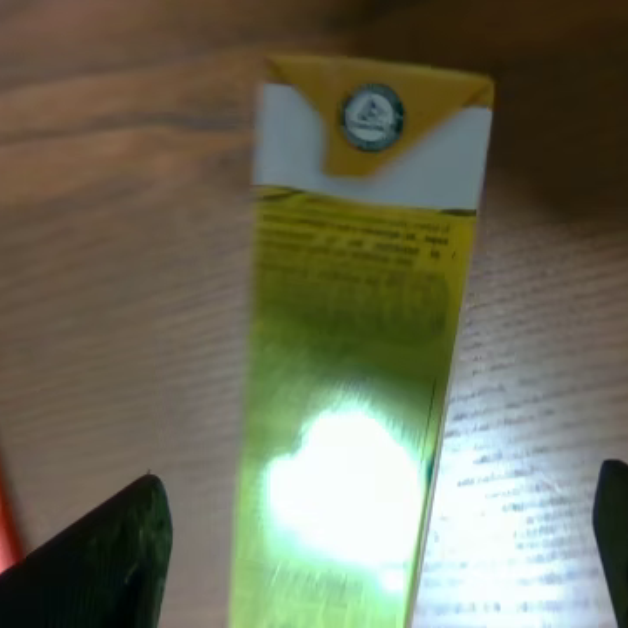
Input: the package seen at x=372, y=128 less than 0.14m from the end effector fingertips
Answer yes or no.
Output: Yes
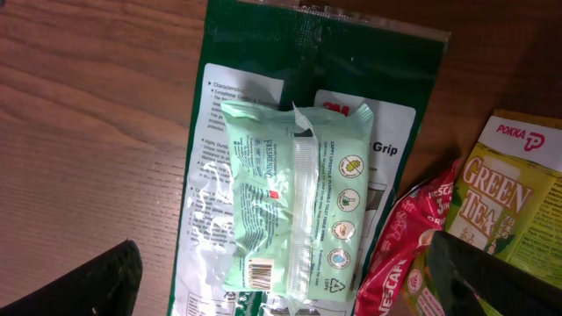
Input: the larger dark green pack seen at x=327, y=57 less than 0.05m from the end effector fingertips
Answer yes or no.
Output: No
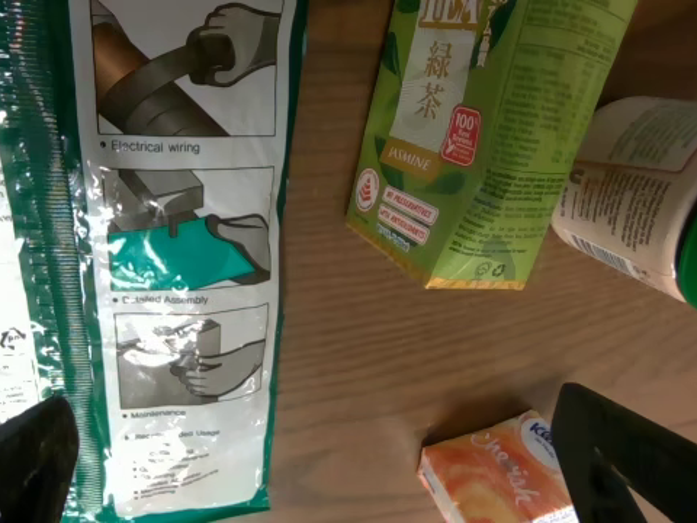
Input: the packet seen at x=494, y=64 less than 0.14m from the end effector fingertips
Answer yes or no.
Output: Yes
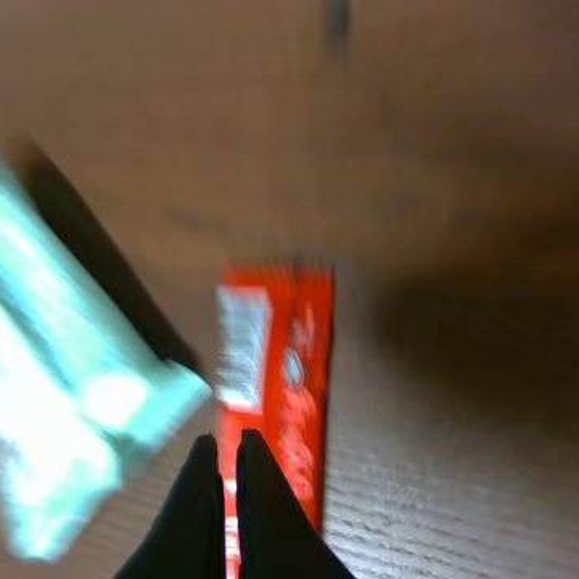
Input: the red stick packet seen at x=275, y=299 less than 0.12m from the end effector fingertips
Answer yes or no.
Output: Yes
